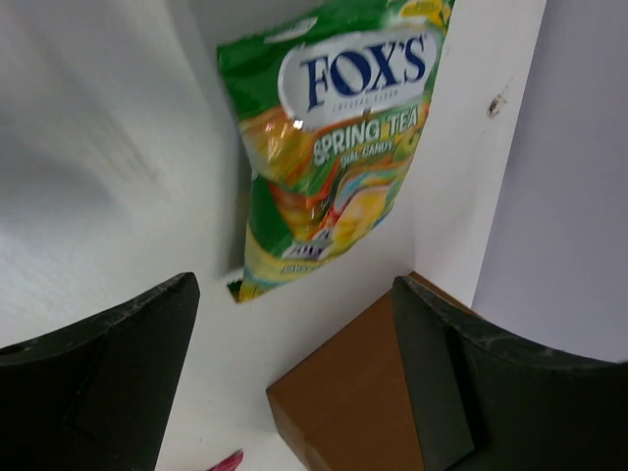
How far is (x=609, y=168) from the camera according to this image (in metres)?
0.378

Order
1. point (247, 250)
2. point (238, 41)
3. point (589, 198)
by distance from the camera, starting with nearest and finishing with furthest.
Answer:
1. point (238, 41)
2. point (247, 250)
3. point (589, 198)

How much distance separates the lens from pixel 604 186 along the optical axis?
39.4 centimetres

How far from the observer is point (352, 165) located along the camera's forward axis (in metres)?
0.187

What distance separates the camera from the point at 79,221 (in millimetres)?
153

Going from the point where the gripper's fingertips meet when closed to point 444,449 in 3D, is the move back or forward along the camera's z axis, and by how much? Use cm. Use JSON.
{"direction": "back", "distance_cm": 5.7}

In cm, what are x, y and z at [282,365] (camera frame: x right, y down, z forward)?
(-2.2, 11.1, 34.0)

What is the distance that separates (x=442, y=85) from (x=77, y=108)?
0.777 ft

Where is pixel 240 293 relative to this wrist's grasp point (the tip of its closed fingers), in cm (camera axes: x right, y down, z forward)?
(-3.2, 1.4, 7.0)

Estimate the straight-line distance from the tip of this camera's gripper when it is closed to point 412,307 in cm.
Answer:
4.9

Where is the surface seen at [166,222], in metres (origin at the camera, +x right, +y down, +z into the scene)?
(-0.066, -0.008, 0.181)

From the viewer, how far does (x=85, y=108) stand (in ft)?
0.438

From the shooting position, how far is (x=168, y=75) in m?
0.146

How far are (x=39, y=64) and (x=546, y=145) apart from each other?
45.5cm

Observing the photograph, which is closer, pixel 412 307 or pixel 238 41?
pixel 412 307

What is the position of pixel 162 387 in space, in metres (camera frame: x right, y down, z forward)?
(-0.044, 0.045, 0.116)

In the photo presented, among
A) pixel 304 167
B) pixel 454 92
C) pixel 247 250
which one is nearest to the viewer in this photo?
pixel 304 167

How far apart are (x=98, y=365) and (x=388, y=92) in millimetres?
162

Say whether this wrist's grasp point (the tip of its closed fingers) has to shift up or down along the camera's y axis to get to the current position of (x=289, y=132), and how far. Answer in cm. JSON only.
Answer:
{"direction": "up", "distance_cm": 6.0}

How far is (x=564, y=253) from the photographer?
0.494m

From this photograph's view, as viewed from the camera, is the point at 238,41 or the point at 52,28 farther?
the point at 238,41

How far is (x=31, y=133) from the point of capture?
12.7 centimetres

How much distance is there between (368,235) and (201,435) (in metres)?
0.212

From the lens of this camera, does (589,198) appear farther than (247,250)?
Yes

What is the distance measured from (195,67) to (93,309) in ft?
0.389

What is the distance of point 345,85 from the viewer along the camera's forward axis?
166mm
